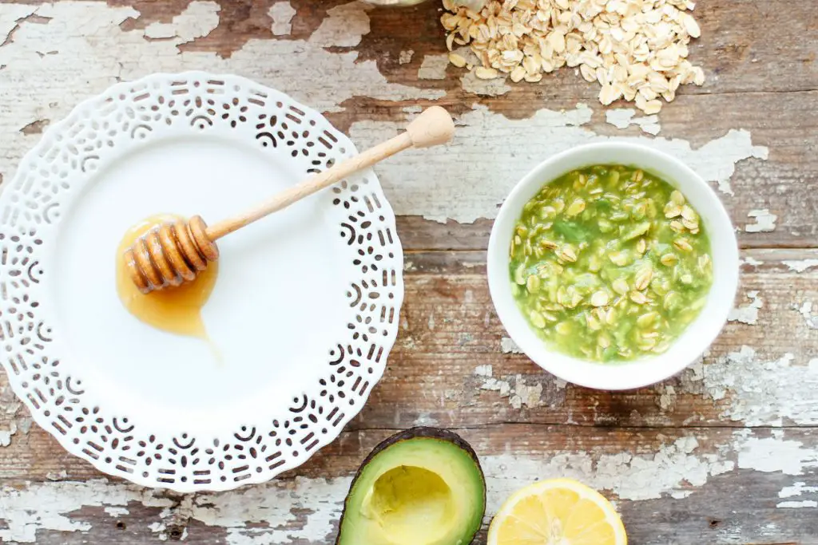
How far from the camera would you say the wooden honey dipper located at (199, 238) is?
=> 54.5 centimetres.
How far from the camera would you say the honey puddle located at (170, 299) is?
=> 56.5 centimetres.
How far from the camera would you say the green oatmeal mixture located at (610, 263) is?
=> 54.7 centimetres.
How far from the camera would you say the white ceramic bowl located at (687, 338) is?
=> 54.9 centimetres.
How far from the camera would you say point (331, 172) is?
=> 55.0 centimetres.
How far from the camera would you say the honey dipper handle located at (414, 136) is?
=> 55.1 centimetres.
